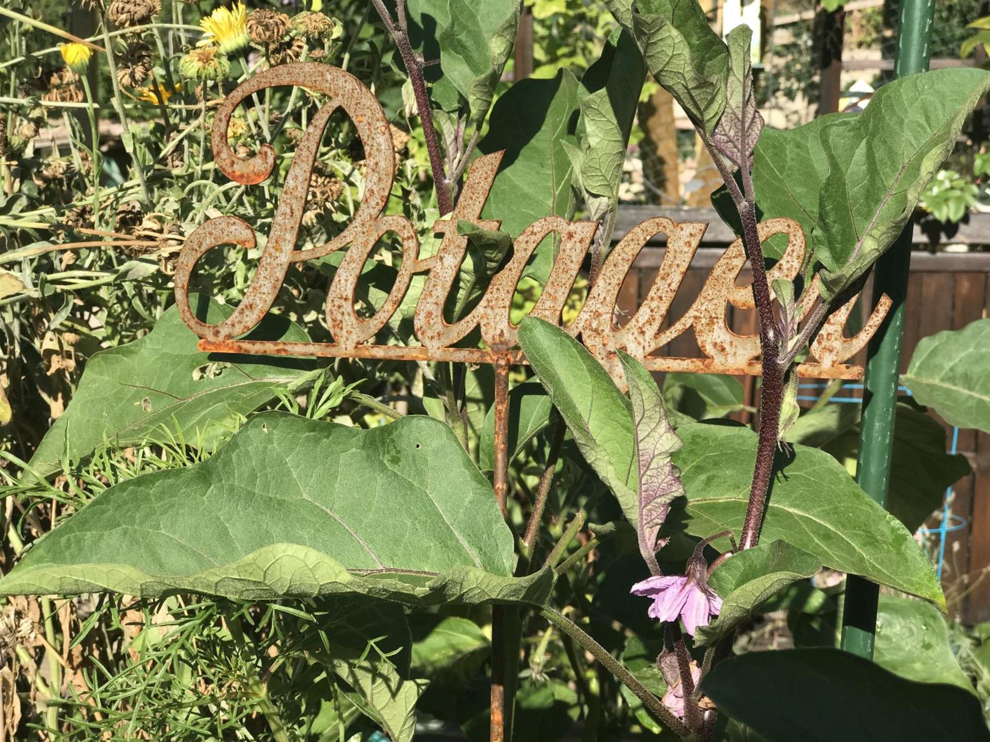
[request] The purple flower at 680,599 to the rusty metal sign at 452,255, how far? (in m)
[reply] 0.249 m
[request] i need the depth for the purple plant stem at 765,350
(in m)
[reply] 0.748 m
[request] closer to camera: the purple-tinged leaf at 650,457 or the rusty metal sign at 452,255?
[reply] The purple-tinged leaf
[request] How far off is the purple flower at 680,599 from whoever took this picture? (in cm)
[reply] 72.8 cm
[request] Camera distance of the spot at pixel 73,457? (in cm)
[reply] 87.1 cm
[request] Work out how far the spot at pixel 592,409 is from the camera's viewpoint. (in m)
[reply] 0.758 m
